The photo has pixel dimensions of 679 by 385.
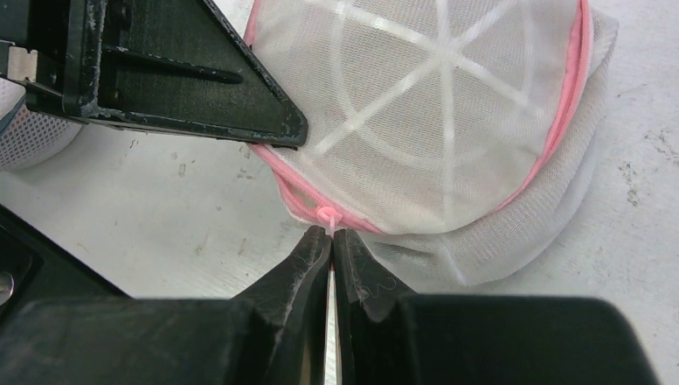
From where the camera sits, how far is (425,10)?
136mm

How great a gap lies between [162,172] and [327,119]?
22.6cm

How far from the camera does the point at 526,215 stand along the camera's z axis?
0.165m

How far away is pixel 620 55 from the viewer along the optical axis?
263mm

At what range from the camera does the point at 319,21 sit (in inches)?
5.71

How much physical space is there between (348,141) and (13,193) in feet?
1.245

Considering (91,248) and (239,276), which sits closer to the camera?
(239,276)

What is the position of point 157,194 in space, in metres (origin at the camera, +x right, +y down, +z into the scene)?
(-0.155, 0.002, 0.322)

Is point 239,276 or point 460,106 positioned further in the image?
point 239,276

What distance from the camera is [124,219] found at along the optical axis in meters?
0.324

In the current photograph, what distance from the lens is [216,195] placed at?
30.8 cm

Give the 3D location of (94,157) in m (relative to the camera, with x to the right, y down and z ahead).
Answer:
(-0.227, -0.032, 0.348)

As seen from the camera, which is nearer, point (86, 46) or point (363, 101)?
point (86, 46)

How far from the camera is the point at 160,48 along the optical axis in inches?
5.39

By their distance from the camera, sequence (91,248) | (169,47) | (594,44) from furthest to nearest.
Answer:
(91,248)
(594,44)
(169,47)

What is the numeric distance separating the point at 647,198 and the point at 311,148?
222 mm

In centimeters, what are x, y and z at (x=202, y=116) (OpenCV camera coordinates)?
(-5.3, -2.9, 14.6)

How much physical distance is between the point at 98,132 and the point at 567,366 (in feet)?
1.355

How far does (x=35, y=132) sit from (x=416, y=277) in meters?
0.332

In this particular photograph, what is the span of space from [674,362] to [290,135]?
249 millimetres

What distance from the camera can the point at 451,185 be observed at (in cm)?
15.2

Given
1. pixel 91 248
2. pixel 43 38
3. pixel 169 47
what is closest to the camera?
pixel 43 38

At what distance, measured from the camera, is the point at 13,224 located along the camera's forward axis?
0.350 m
